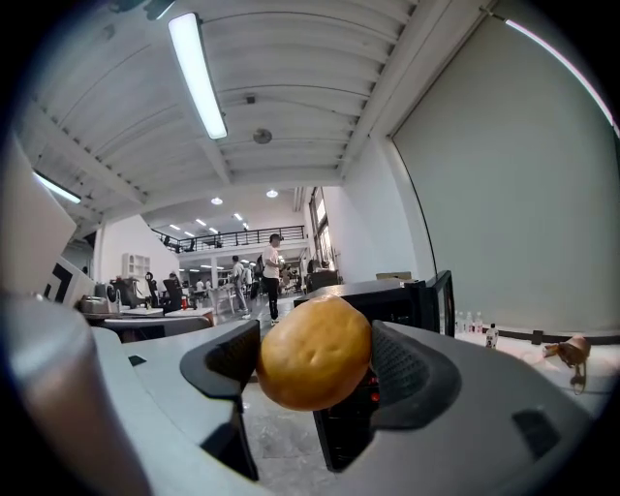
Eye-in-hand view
Prompt: Find the distance between point (x=228, y=141) and the fridge at pixel (x=393, y=300). (in m) Tell me briefly.
Response: The vector from point (x=228, y=141) to the fridge at pixel (x=393, y=300) has a length of 2.46 m.

Prompt: Range to point (x=228, y=141) in m? Tell me briefly.
Response: The distance from the camera to point (x=228, y=141) is 1.58 m.

Prompt: Let me know the depth of the fridge at pixel (x=393, y=300). (in m) Tell me briefly.
Response: Seen from the camera, the fridge at pixel (x=393, y=300) lies at a depth of 0.37 m.

Prompt: Can you estimate how far point (x=421, y=168) is from point (x=443, y=267) in m? Tell me briefly.
Response: The estimated distance from point (x=421, y=168) to point (x=443, y=267) is 1.03 m.

Prompt: What's the camera depth reading for point (x=193, y=143) in m? Tell me briefly.
Response: The z-distance from the camera to point (x=193, y=143) is 1.40 m.

Prompt: Could you tell me how far apart point (x=433, y=239) and point (x=193, y=143) really are in m? Tell me briefly.
Response: The 3D distance between point (x=433, y=239) and point (x=193, y=143) comes to 3.14 m.

Prompt: Can you estimate how far point (x=406, y=143) is from point (x=329, y=274) in m? Tell me briefly.
Response: Measured point to point, point (x=329, y=274) and point (x=406, y=143) are 2.26 m apart.

Prompt: Determine whether point (x=421, y=168) or point (x=329, y=274) is closer to the camera. Tell me briefly.
Response: Of point (x=421, y=168) and point (x=329, y=274), the shallower in depth is point (x=421, y=168).

